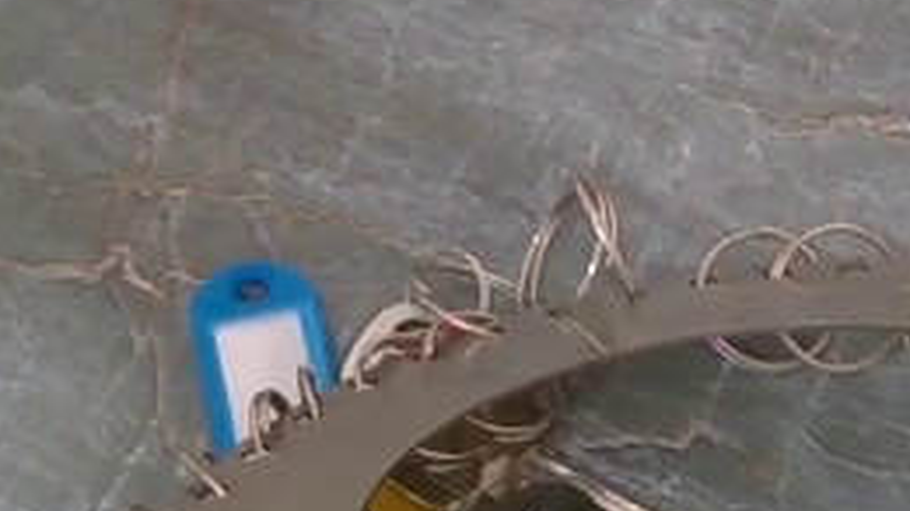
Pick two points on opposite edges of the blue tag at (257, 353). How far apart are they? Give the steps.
Physical size ≈ 2.2 cm
Edge pixels: (199, 365), (330, 339)
Apparent size = sqrt((330 - 199)^2 + (365 - 339)^2) = 134 px
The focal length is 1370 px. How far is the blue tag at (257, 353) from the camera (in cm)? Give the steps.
Depth = focal length * physical size / apparent size = 1370 * 2.2 / 134 = 22.5 cm
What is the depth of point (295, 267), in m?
0.236
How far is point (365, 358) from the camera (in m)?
0.217
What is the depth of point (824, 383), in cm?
21.4
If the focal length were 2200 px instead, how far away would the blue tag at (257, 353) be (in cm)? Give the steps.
Depth = focal length * physical size / apparent size = 2200 * 2.2 / 134 = 36.1 cm
